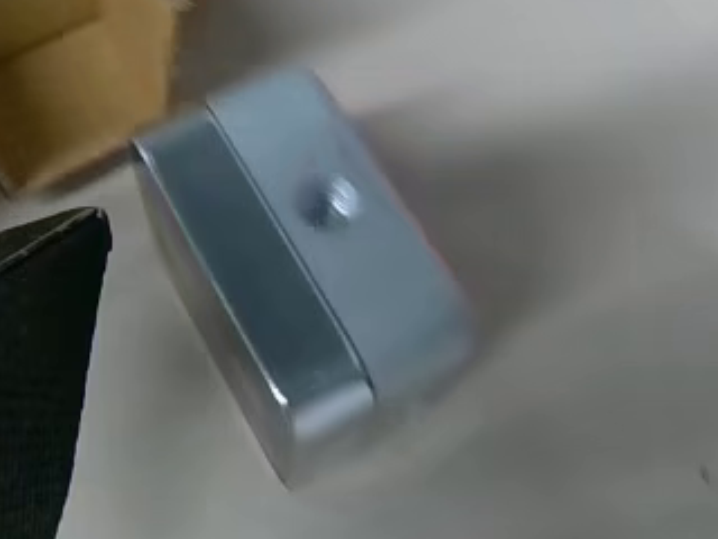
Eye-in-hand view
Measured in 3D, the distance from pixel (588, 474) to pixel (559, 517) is 6 millimetres.
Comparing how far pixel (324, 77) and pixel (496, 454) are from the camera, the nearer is pixel (496, 454).
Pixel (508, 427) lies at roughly 119 millimetres from the camera.
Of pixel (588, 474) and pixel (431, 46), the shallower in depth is pixel (588, 474).
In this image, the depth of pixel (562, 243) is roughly 134 millimetres.
